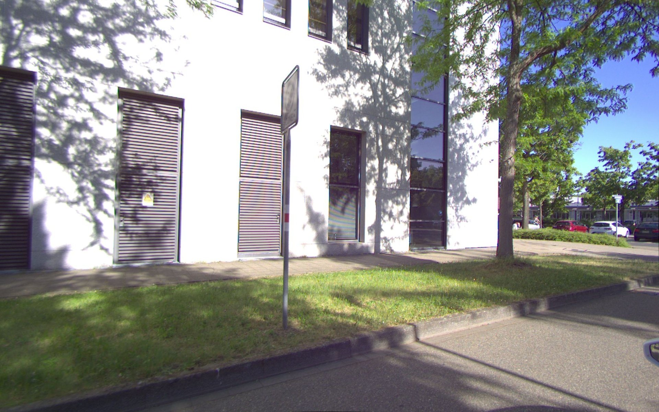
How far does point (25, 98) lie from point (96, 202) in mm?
2632

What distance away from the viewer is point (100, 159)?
8028 mm

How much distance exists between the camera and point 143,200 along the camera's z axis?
869 centimetres

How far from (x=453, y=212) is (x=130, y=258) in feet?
39.0

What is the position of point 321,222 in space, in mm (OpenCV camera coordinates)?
(-340, 447, 11108)

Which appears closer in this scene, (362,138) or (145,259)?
(145,259)

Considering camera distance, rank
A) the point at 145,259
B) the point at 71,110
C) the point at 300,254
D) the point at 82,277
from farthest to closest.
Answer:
1. the point at 300,254
2. the point at 145,259
3. the point at 71,110
4. the point at 82,277

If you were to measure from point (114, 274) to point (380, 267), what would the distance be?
20.4 ft

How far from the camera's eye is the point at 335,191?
3632 cm

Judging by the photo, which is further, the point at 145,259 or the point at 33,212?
the point at 145,259

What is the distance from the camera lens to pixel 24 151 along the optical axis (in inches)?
297

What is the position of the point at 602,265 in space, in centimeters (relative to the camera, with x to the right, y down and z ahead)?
(743, 150, 927)

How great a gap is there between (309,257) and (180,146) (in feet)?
15.7

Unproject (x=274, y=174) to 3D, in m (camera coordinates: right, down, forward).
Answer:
(-1.79, -1.03, 10.60)

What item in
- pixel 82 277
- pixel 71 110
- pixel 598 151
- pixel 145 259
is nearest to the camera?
pixel 82 277

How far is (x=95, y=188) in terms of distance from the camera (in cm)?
798

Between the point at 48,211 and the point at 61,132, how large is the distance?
174cm

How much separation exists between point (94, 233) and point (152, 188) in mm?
1638

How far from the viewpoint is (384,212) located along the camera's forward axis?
12.6m

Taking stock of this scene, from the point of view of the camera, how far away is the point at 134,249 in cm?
864

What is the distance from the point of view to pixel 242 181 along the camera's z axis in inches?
395

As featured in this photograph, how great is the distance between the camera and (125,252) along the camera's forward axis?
27.9 ft

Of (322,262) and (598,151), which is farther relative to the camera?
(598,151)
